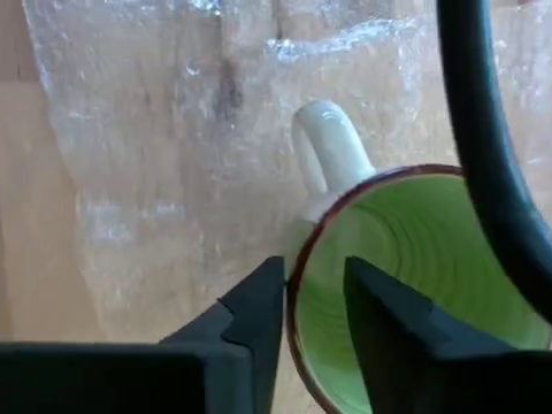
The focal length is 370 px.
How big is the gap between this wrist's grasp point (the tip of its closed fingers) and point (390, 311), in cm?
4.0

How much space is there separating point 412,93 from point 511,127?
67 mm

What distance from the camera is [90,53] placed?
0.205 metres

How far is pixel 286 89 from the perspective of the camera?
0.705 ft

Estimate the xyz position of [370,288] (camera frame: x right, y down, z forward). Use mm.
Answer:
(21, 18, 82)

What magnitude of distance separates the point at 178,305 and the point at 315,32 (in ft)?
0.576

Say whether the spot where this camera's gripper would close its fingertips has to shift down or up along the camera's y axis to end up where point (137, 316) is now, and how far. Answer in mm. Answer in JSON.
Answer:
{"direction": "down", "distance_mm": 42}

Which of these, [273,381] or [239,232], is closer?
[273,381]

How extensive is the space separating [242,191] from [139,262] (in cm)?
7.1

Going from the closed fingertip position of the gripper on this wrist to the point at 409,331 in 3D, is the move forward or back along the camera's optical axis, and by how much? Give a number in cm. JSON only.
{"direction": "back", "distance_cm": 4.7}

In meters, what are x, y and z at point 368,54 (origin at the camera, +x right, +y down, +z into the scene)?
(0.054, -0.089, 0.218)

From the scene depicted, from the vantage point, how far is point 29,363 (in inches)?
1.47

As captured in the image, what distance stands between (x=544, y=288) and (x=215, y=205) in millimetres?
179

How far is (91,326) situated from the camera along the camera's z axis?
8.26 inches

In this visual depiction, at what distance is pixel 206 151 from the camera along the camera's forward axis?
21.2 centimetres

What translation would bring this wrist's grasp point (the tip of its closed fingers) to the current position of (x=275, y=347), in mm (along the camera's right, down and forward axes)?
(-12, 6, -41)

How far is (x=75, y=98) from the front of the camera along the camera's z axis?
0.672 ft

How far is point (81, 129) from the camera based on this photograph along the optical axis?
0.206 m

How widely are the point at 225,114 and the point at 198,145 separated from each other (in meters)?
0.024

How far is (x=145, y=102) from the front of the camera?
20.8 cm

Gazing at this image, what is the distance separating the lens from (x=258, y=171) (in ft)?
0.706

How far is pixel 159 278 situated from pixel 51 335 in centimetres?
6.7

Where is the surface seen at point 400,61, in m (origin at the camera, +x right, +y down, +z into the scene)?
(0.074, -0.086, 0.220)

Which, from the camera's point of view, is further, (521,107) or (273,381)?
(521,107)

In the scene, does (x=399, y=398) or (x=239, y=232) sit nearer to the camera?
(x=399, y=398)
